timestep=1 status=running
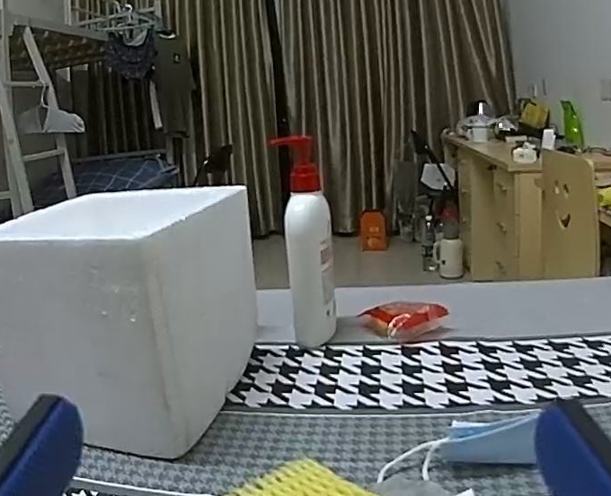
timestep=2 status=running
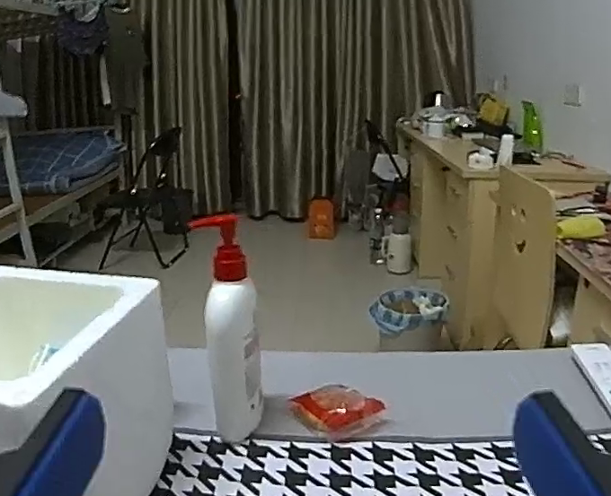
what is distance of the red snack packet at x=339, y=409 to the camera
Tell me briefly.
0.48 m, roughly.

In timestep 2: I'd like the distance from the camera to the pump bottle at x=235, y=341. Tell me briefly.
Estimated at 0.44 m.

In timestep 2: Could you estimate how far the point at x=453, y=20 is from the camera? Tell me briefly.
3.56 m, roughly.

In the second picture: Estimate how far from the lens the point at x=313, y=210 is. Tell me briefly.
Maybe 3.55 m.

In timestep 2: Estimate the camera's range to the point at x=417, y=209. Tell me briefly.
It's roughly 2.88 m from the lens.

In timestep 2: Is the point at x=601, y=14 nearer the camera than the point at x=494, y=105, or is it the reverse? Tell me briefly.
The point at x=601, y=14 is nearer the lens.

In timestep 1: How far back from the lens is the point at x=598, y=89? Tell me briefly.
Somewhere near 2.18 m.

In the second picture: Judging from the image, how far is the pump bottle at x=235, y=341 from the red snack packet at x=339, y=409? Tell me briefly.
Roughly 0.12 m.

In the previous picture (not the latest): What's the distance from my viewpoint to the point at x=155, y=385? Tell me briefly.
The camera is 0.34 m from the point at x=155, y=385.

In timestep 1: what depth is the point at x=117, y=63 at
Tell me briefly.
The camera is 2.96 m from the point at x=117, y=63.

